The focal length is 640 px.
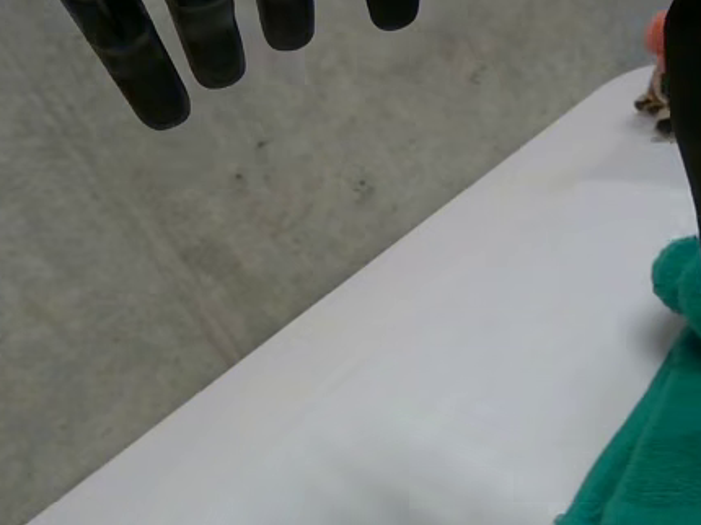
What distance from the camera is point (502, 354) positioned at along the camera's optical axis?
1.358 feet

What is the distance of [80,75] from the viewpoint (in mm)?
561

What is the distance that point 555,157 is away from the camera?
68.9 centimetres

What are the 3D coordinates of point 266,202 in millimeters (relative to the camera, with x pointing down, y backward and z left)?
(-59, -648, 82)

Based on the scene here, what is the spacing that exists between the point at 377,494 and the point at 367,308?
0.808 feet

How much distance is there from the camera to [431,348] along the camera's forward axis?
0.470 metres

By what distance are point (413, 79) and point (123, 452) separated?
0.483 metres

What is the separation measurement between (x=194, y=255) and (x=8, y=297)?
15.5cm

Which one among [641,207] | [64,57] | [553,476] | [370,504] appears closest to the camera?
[553,476]

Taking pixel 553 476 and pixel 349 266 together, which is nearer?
pixel 553 476

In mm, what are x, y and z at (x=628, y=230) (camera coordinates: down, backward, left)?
(-24, -468, -211)

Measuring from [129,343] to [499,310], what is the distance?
34.0cm

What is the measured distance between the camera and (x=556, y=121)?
806mm

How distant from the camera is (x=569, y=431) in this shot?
32.4cm

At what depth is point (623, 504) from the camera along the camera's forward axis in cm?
25.5

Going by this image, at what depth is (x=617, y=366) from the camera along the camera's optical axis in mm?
347

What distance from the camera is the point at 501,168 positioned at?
0.755m

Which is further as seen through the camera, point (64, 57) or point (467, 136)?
point (467, 136)

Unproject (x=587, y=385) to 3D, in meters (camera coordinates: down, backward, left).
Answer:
(0.069, -0.347, -0.133)

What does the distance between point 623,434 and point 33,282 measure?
479mm

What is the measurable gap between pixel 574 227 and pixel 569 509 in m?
0.292

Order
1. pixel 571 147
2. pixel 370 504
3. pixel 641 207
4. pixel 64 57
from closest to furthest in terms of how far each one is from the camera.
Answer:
pixel 370 504 < pixel 641 207 < pixel 64 57 < pixel 571 147

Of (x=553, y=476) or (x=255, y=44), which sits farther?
(x=255, y=44)
